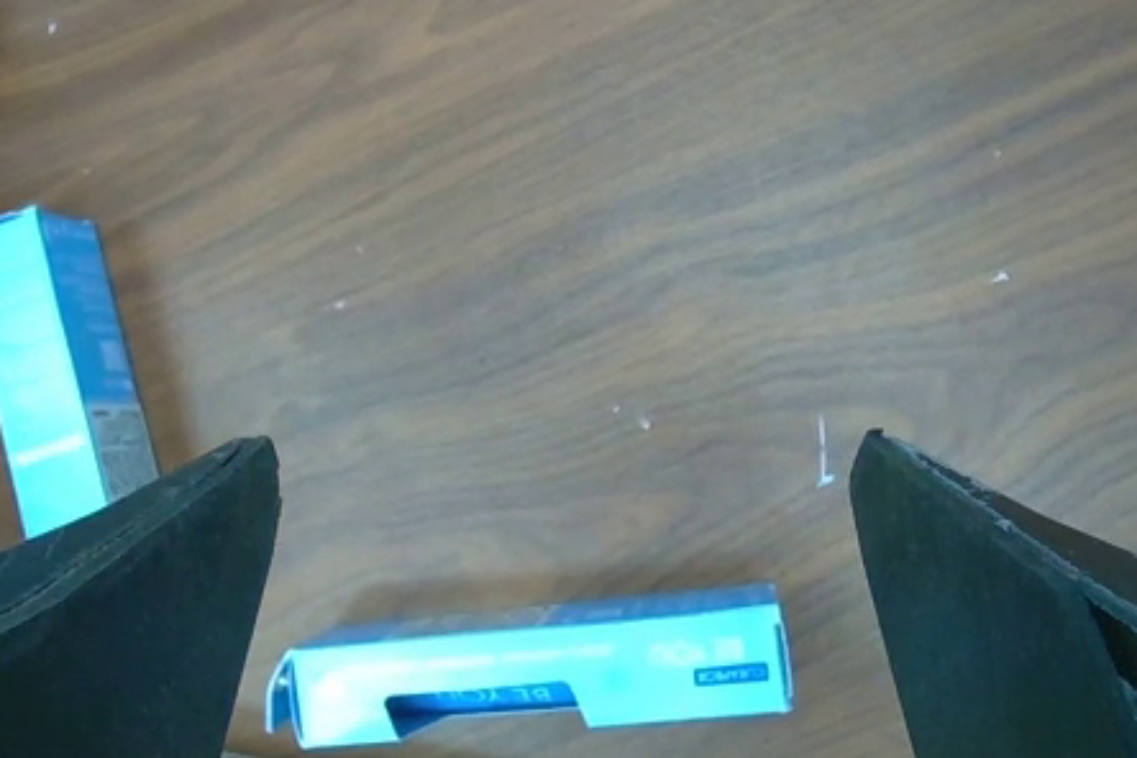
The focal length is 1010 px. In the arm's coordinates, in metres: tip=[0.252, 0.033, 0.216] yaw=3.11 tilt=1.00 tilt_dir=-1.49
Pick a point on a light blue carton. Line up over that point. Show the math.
Light blue carton: at (531, 659)
Where the gripper would land: (673, 453)
Offset right in the picture ≈ -0.042 m
Offset up in the picture ≈ -0.064 m
Picture right, in the arm's axes = (cos(yaw), sin(yaw)) = (cos(3.11), sin(3.11)) = (-1.000, 0.032)
Picture up, in the arm's axes = (-sin(yaw), cos(yaw)) = (-0.032, -1.000)
Move = offset right · picture right + offset up · picture up = -0.042 · (-1.000, 0.032) + (-0.064) · (-0.032, -1.000) = (0.044, 0.063) m
Goal = tip + move = (0.252, 0.033) + (0.044, 0.063) = (0.296, 0.096) m
Distance to move = √(0.044² + 0.063²) = 0.077 m
Lined up already (within 0.02 m)? 0.077 ≥ 0.02, so no
